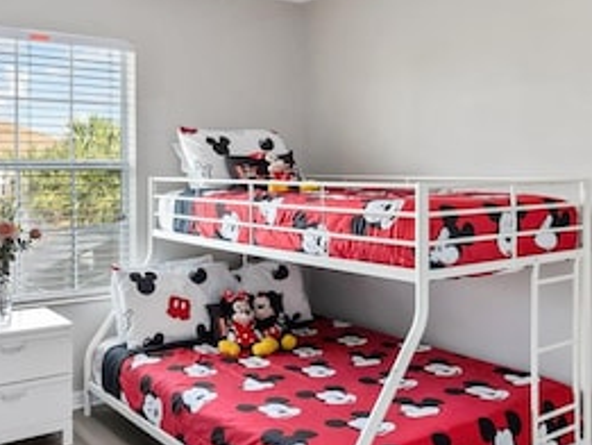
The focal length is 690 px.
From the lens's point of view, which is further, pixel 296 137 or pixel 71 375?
pixel 296 137

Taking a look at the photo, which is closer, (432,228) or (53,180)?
(432,228)

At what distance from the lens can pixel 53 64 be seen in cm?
353

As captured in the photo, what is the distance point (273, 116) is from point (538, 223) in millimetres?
2079

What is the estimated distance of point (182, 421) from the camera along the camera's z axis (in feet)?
9.00

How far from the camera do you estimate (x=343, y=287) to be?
4.20 metres

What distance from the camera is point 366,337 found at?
376 cm

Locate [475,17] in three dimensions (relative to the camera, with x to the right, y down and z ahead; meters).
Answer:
(0.86, -1.00, 3.45)

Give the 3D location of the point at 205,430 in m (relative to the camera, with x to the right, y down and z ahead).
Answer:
(-0.35, 0.78, 2.61)

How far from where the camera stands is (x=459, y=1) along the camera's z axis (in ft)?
11.5

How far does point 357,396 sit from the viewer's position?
2.80 meters

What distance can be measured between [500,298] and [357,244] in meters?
1.19

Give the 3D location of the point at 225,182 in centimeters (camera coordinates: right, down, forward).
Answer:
(-32, -18, 305)

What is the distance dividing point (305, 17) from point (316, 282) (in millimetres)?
1707

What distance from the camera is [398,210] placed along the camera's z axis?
93.1 inches

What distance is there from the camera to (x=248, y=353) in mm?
3378

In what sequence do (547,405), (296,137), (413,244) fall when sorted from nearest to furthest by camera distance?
(413,244), (547,405), (296,137)

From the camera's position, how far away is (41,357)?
308 cm

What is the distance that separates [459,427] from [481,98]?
5.48 ft

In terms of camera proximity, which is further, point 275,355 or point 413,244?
point 275,355

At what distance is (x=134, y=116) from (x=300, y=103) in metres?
1.18

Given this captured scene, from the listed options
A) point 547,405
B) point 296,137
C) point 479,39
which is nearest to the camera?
point 547,405

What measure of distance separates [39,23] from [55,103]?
1.34 ft
